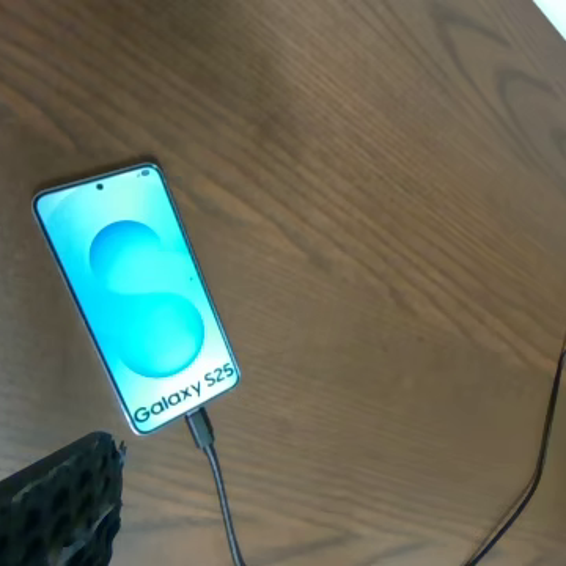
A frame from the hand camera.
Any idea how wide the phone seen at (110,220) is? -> 6.7 centimetres
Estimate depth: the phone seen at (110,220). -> 28.0 centimetres
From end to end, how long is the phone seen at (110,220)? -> 14.4 centimetres
